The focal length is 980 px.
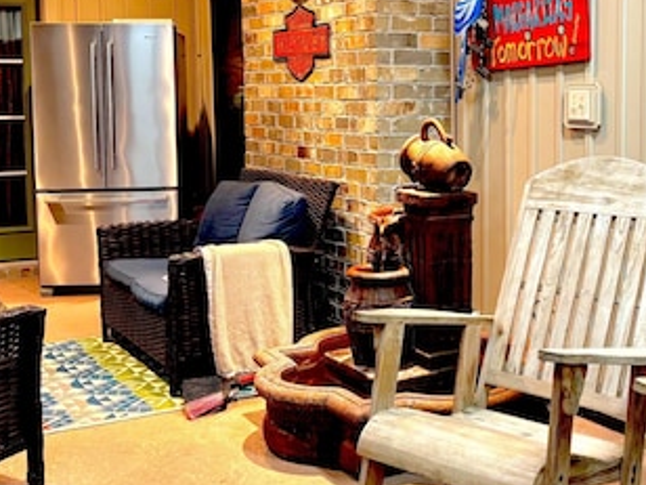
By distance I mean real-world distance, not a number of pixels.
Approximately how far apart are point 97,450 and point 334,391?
2.95 feet

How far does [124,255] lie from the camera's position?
4.94 metres

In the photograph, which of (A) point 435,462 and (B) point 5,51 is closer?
(A) point 435,462

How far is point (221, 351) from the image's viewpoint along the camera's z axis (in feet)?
13.2

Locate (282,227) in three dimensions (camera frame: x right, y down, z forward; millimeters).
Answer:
(-175, -67, 4331)

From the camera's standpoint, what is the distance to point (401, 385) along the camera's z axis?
314 cm

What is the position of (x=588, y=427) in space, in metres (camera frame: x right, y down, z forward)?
(0.95, 0.66, 3.48)

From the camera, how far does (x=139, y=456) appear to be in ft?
11.2

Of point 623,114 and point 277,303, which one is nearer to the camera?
point 623,114

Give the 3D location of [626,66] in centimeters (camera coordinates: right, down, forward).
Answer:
(104, -61, 326)

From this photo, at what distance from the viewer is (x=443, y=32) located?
4332 millimetres

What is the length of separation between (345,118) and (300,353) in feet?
4.39

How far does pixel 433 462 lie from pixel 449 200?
100 cm

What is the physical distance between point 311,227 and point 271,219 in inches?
7.5

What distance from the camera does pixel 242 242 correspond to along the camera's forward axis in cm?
438

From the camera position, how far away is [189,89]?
7398 mm

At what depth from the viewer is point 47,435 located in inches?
143

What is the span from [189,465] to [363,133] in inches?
66.7

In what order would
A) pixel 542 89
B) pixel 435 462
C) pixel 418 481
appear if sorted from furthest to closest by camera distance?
pixel 542 89 > pixel 418 481 > pixel 435 462

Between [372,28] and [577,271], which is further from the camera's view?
[372,28]

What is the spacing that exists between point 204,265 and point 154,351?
0.52 m

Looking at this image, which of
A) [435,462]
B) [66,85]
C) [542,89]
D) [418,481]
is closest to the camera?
[435,462]

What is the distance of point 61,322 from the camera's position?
5532 millimetres
